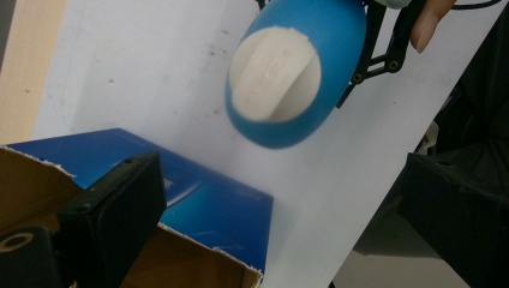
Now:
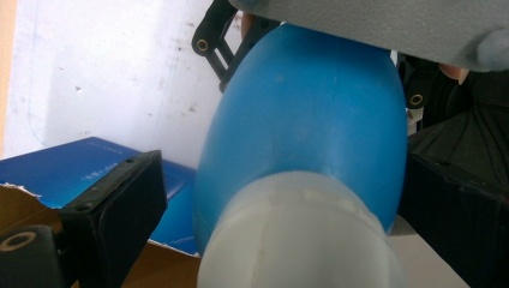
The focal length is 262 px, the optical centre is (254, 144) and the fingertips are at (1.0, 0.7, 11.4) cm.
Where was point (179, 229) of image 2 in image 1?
[199, 223]
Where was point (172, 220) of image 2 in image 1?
[191, 213]
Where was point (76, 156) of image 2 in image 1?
[103, 144]
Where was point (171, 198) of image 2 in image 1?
[191, 194]
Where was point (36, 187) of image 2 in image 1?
[72, 168]
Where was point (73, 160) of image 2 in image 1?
[102, 147]
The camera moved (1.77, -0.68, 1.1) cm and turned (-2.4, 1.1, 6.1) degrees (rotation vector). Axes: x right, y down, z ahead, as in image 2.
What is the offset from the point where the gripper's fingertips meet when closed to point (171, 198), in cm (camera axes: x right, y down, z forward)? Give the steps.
Same point in image 1: (191, 194)
Lens distortion: small
With the camera's turn undone = (191, 194) rotated by (2.4, -1.1, -6.1) degrees = (191, 190)
Disparity in x = 191 − 171 = 20 px
Pixels from centre = 191 − 254 = -63 px
Depth = (focal length × move right − pixels from centre × move ahead) / disparity = (262 × 1.77 − (-63) × 1.1) / 20 = (463.74 − (-69.3)) / 20 = 533.04 / 20 = 26.7 cm
Right of the camera ≈ -8.6 cm
Down from the camera ≈ 5.5 cm
From the fingertips = (right, down, depth) − fingertips = (-8.6, 5.5, 26.7) − (1.0, 0.7, 11.4) = (-9.6, 4.8, 15.3) cm
Between the fingers? no
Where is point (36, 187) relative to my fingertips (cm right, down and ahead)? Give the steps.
Same point in image 1: (72, 168)
Lens distortion: small
With the camera's turn undone = (72, 168) rotated by (2.4, -1.1, -6.1) degrees = (68, 177)
Disparity in x = 68 − 36 = 32 px
Pixels from centre = 68 − 254 = -186 px
Depth = (focal length × move right − pixels from centre × move ahead) / disparity = (262 × 1.77 − (-186) × 1.1) / 32 = (463.74 − (-204.6)) / 32 = 668.34 / 32 = 20.9 cm
Right of the camera ≈ -17.7 cm
Down from the camera ≈ 3.5 cm
From the fingertips = (right, down, depth) − fingertips = (-17.7, 3.5, 20.9) − (1.0, 0.7, 11.4) = (-18.7, 2.8, 9.5) cm
Between the fingers? no
